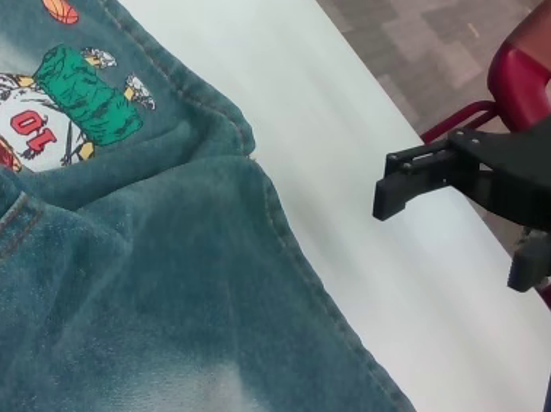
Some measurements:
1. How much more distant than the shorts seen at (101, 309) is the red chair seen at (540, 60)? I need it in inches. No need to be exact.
About 49 inches
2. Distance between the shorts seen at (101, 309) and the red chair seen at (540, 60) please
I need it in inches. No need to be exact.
About 54 inches
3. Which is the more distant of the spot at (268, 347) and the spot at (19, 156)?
The spot at (268, 347)
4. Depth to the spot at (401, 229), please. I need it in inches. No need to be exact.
About 27 inches
